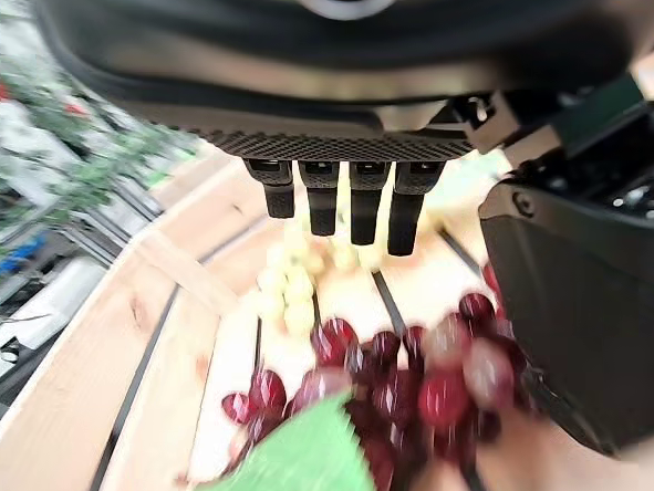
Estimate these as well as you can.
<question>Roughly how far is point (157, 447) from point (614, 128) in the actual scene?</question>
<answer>30.6 centimetres</answer>
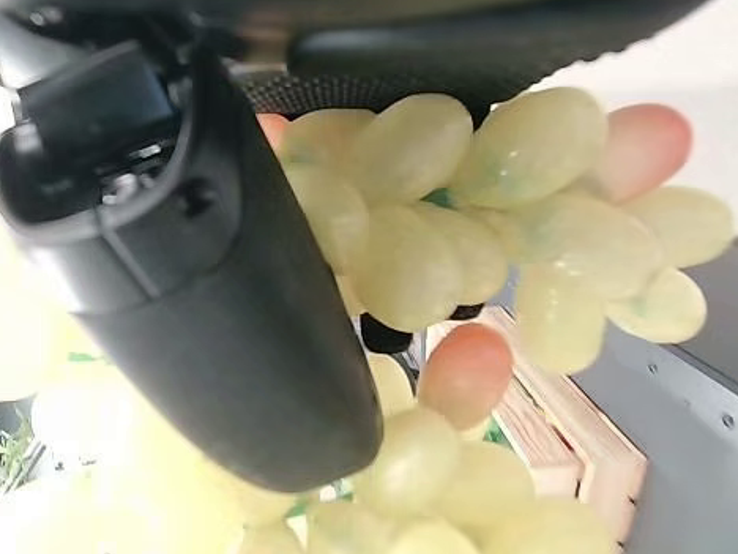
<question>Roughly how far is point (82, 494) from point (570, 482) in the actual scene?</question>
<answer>52.3 centimetres</answer>
